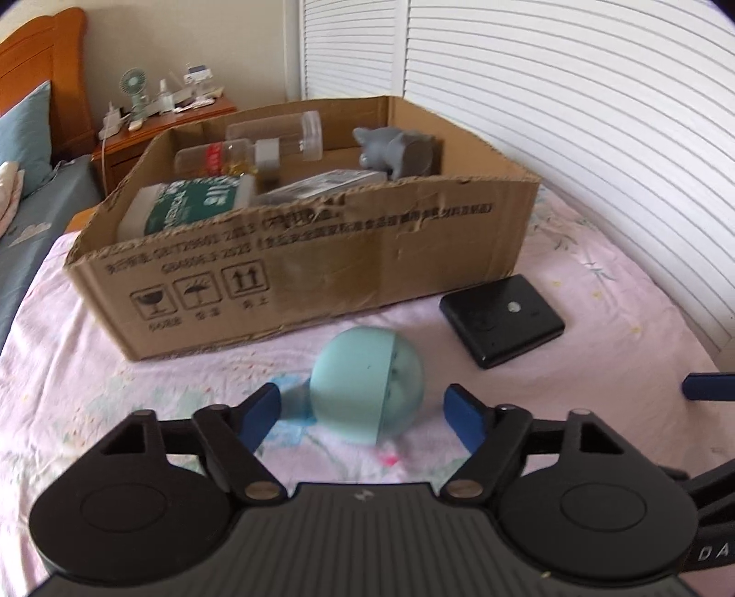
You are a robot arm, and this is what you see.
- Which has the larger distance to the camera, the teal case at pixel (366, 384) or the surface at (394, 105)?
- The surface at (394, 105)
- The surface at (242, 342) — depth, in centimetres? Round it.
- 18 cm
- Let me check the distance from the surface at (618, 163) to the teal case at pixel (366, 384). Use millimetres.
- 421 mm
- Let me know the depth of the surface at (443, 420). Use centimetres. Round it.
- 15 cm
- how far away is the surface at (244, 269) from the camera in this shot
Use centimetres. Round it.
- 15 cm
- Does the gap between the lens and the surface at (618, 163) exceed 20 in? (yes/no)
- No
